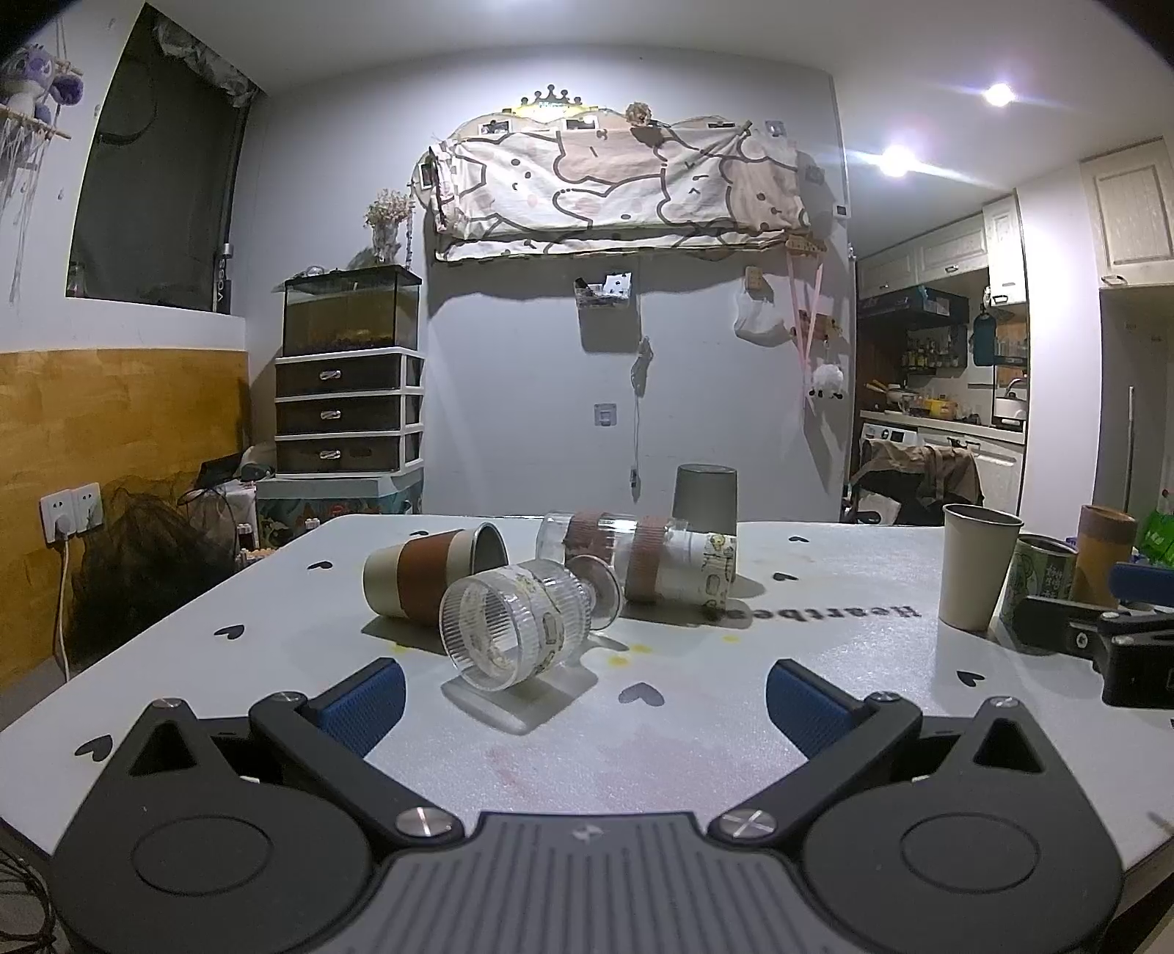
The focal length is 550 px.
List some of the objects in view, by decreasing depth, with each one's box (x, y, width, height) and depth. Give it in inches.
1. cartoon print cloth: [414, 110, 389, 151]; 46.6 in
2. flower vase: [371, 221, 29, 44]; 45.9 in
3. glass fish tank: [283, 265, 138, 92]; 44.4 in
4. gray cup: [672, 464, 65, 72]; 21.0 in
5. white paper cup: [657, 532, 80, 80]; 17.9 in
6. brown cup: [362, 523, 146, 105]; 16.0 in
7. white paper cup: [938, 504, 85, 129]; 15.4 in
8. dark green cup: [999, 534, 78, 95]; 14.8 in
9. clear plastic cup: [440, 556, 181, 135]; 13.0 in

